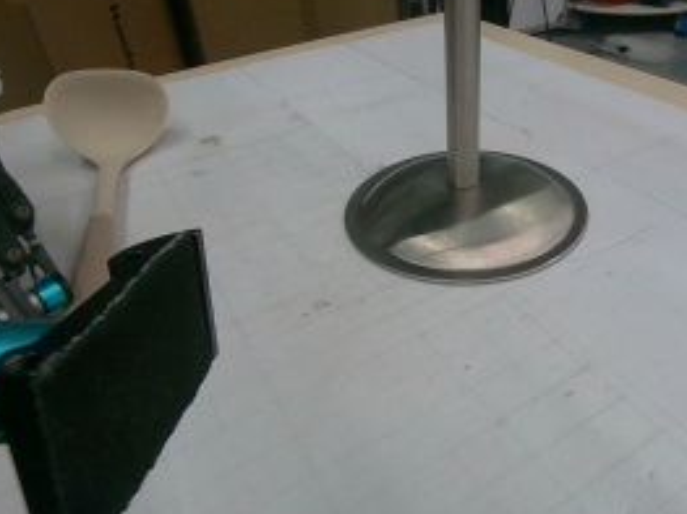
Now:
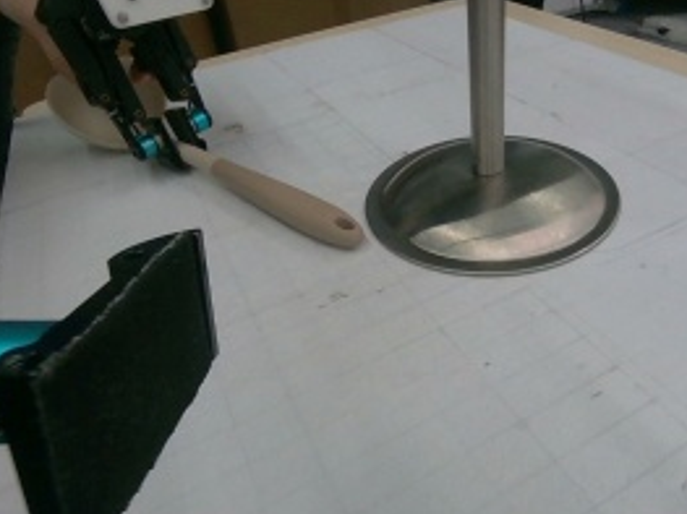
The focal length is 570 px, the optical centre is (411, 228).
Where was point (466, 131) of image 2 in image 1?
[442, 145]
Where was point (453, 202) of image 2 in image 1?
[429, 213]
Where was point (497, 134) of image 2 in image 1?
[472, 148]
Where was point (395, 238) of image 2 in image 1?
[374, 248]
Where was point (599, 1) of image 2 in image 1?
[562, 19]
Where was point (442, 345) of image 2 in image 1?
[423, 350]
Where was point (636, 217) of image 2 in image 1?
[602, 228]
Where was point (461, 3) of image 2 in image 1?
[433, 21]
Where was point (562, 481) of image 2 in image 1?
[540, 474]
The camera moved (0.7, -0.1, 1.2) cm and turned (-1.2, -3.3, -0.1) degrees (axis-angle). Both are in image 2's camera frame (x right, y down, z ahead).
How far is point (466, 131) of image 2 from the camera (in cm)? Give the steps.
Match in image 1: (442, 145)
Lens distortion: small
Corrected for the turn = (442, 145) rotated by (1.2, 3.3, 0.1) degrees = (475, 132)
Parallax in x = 475 - 466 = 9 px, too small to triangulate
Depth by eye ≈ 41.6 cm
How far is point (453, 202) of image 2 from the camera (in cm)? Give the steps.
Match in image 1: (429, 213)
Lens distortion: small
Corrected for the turn = (429, 213) rotated by (1.2, 3.3, 0.1) degrees = (462, 201)
Parallax in x = 462 - 453 = 9 px, too small to triangulate
Depth by eye ≈ 33.0 cm
